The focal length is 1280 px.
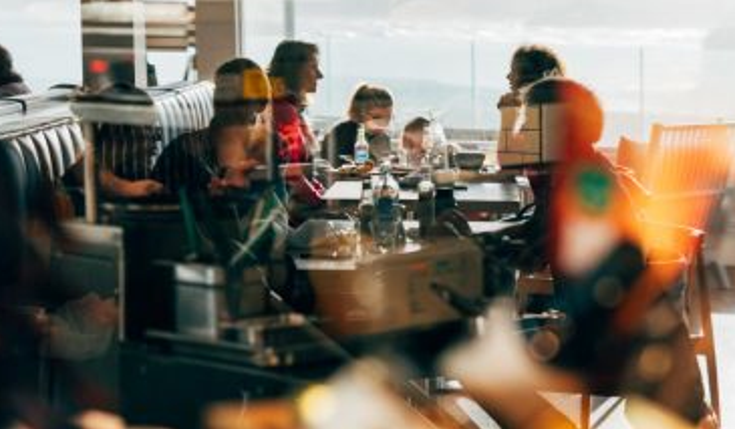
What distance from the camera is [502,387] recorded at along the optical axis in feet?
10.1

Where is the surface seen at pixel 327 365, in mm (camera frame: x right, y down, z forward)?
(-84, 314, 2666)

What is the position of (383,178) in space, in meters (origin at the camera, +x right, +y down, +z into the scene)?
(0.05, -0.11, 3.77)

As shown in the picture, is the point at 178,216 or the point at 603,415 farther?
the point at 603,415

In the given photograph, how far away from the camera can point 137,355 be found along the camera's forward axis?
297 cm

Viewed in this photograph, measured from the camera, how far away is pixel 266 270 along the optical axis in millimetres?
3023

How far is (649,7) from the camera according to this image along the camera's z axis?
9.33m

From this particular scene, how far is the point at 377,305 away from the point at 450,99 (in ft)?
21.7

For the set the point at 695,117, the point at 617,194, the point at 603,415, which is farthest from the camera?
the point at 695,117

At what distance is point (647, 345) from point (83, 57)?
17.2ft

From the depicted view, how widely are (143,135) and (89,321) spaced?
3.36 ft

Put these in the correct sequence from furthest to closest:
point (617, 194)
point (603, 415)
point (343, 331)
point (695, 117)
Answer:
point (695, 117) → point (603, 415) → point (617, 194) → point (343, 331)

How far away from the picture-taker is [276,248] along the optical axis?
3127 millimetres

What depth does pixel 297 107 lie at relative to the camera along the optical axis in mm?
5713

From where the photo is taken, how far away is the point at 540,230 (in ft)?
11.7

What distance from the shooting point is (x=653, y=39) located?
9.44 metres

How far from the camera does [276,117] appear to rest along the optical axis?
17.8 feet

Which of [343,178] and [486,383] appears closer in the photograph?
[486,383]

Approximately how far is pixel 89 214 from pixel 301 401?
1314 millimetres

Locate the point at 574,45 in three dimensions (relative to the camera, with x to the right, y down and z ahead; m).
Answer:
(1.55, -1.26, 9.48)

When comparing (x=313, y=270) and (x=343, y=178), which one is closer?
(x=313, y=270)

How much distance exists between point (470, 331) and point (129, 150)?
2.11m

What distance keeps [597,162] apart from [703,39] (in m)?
6.26
